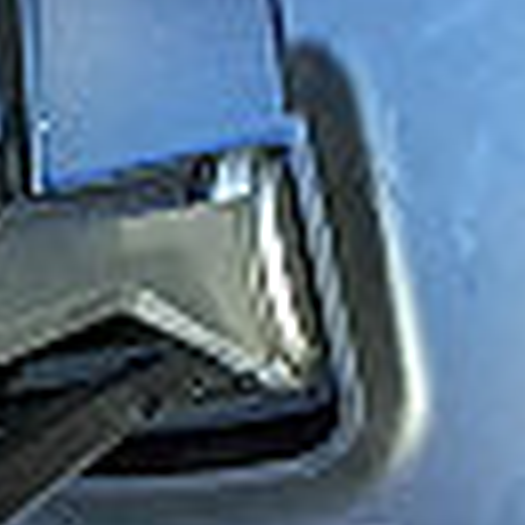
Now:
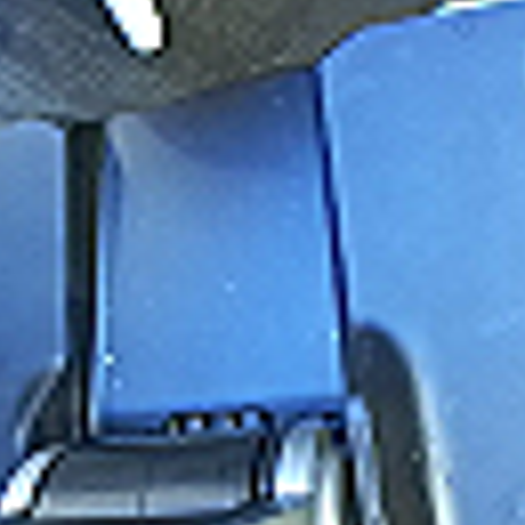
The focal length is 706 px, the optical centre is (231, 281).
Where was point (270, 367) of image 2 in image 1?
[210, 110]
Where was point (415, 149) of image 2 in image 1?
out of view
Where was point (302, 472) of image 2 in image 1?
[240, 184]
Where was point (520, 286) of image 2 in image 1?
out of view
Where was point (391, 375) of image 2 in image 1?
[330, 89]
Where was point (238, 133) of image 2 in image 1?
out of view
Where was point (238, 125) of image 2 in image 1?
out of view
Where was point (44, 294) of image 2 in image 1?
out of view
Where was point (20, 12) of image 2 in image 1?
out of view
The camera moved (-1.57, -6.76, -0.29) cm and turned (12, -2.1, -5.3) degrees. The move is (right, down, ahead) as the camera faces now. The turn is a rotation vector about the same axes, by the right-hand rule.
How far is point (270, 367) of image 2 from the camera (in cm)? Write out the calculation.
Match in image 1: (210, 110)
Lens distortion: small
Without the rotation = (210, 110) rotated by (-12, 2.1, 5.3) degrees = (245, 261)
Parallax in y = 261 - 367 = -106 px
Pixels from centre = 261 - 281 = -20 px
Depth = (focal length * move down - pixels from centre * move ahead) / parallax = (706 * (-6.76) - (-20) * (-0.29)) / (-106) = (-4772.56 - 5.8) / (-106) = -4778.36 / (-106) = 45.1 cm
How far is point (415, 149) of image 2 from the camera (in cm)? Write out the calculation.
Match in image 1: out of view, so can't triangulate
Depth by eye ~ 42.0 cm
